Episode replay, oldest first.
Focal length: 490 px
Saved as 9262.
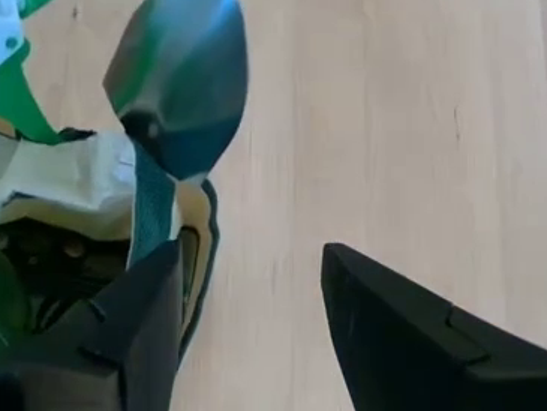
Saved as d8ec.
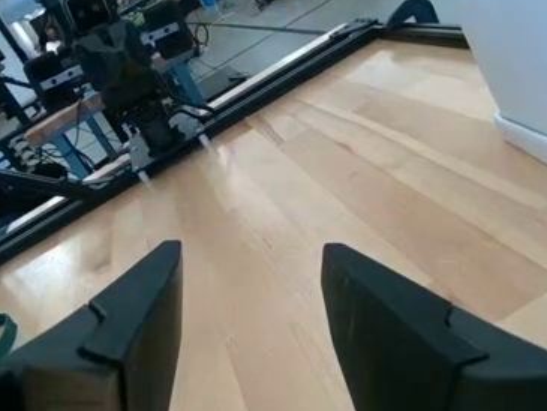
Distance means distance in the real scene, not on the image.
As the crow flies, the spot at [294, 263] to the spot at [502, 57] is 0.205 m.
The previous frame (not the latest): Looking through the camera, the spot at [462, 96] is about 0.342 m away.
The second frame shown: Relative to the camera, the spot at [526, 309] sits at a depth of 0.278 m.
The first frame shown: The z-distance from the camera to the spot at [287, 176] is 0.299 m.
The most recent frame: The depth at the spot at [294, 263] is 0.397 m.
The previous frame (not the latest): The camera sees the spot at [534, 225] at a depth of 0.342 m.
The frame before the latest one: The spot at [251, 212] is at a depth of 0.289 m.
